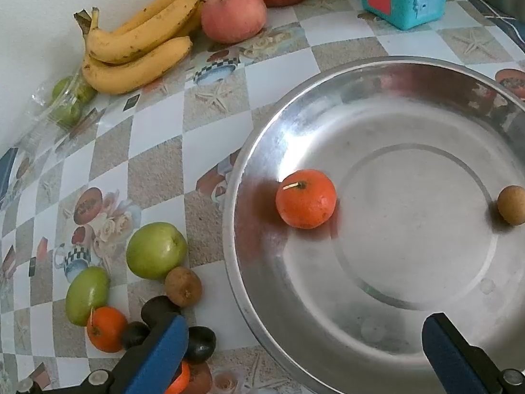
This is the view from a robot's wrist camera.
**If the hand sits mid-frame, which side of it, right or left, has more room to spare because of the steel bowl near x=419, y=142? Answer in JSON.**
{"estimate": "left"}

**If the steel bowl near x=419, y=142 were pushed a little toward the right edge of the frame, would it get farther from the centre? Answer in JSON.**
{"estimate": "yes"}

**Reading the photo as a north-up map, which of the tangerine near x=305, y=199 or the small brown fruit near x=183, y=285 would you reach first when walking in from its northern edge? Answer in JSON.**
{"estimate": "the tangerine"}

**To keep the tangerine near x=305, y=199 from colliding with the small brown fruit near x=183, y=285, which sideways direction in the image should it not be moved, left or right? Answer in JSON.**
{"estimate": "left"}

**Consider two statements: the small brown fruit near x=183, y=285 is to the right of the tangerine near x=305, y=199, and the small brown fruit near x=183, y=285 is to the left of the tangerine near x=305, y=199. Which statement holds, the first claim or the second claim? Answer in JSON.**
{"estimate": "the second claim"}

